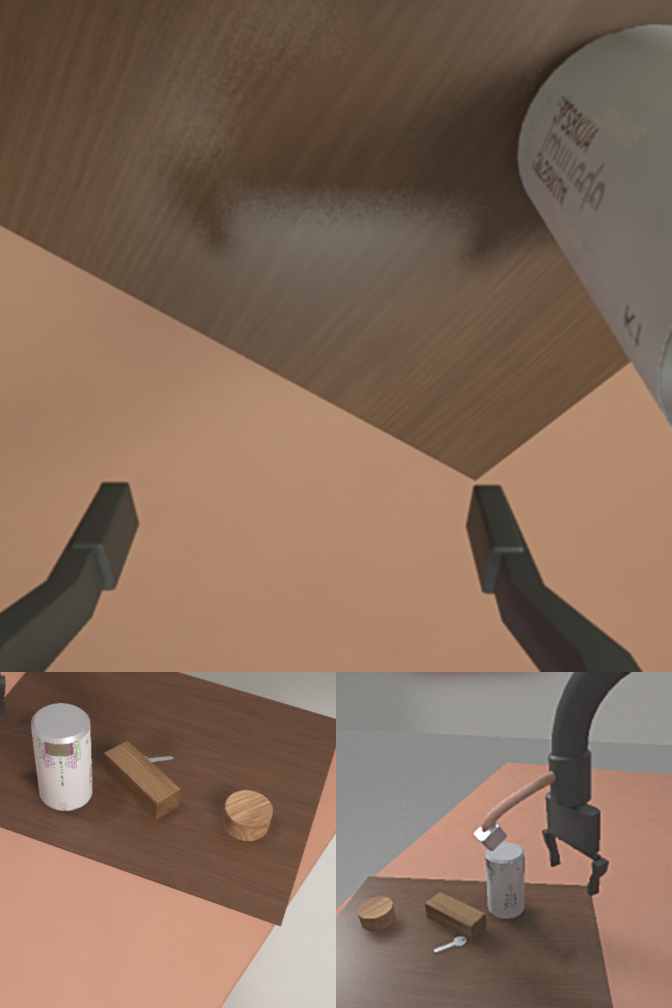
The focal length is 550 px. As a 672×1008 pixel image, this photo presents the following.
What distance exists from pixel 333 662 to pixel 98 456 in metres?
0.247

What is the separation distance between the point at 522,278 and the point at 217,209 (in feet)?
0.399

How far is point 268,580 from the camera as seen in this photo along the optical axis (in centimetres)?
35.8

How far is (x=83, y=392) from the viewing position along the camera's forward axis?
27.1cm

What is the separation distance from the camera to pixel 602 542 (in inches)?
12.44

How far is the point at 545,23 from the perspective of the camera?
167mm

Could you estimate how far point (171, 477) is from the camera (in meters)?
0.304

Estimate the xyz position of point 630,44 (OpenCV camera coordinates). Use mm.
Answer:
(79, -79, 149)

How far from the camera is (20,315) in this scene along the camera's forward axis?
0.245m

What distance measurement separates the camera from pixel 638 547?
0.316 metres

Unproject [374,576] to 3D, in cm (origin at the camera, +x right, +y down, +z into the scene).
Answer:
(2.4, 15.0, 34.9)

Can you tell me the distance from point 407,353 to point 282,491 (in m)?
0.116

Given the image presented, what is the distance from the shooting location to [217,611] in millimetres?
385

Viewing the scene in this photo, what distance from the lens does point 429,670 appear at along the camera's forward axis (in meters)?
0.415

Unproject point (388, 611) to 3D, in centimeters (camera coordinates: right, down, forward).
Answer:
(3.4, 18.3, 37.2)
